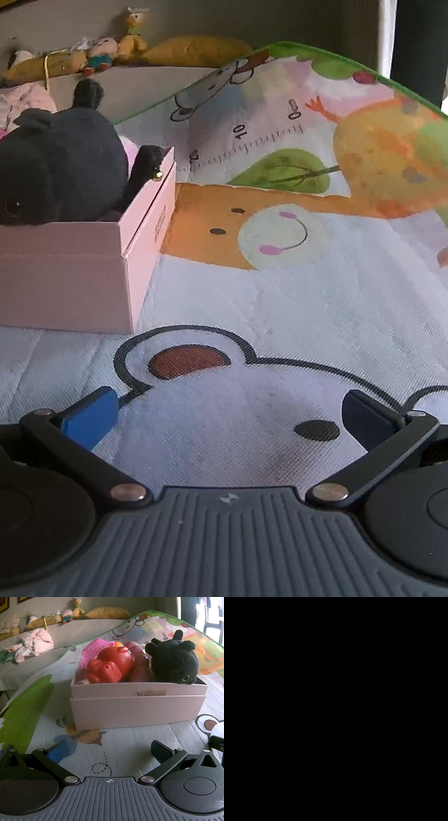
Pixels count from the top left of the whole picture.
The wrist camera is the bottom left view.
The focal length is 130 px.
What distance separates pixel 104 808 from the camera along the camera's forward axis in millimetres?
41

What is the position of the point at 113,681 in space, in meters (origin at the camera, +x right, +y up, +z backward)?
(0.002, 0.032, -0.148)

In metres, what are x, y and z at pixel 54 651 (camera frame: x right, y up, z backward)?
(-0.489, 0.496, -0.948)

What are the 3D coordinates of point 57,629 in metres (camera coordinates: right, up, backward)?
(-0.533, 0.788, -1.019)

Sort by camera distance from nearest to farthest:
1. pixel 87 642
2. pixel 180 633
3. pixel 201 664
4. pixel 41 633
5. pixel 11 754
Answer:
pixel 11 754, pixel 180 633, pixel 201 664, pixel 87 642, pixel 41 633

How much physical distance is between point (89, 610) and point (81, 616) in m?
0.115

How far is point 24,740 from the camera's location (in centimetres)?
15.0

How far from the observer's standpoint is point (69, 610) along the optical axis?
101.6cm

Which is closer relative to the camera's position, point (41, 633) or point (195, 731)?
point (195, 731)

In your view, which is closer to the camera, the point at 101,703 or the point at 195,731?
the point at 101,703

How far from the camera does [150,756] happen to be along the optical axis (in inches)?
5.56

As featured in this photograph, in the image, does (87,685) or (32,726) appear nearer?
(87,685)

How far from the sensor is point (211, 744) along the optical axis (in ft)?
0.465

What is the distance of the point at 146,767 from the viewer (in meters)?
0.130

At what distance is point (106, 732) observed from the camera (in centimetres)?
17.2

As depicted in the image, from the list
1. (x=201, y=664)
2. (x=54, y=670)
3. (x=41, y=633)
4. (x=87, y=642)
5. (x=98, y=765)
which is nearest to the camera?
(x=98, y=765)

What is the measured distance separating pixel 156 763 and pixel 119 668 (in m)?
0.124

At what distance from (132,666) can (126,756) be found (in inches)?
4.61

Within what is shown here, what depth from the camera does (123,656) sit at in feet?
0.521

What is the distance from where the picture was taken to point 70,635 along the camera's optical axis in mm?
1055

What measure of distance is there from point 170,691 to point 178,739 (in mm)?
68

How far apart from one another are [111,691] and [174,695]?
0.274 ft

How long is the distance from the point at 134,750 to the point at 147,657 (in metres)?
0.137
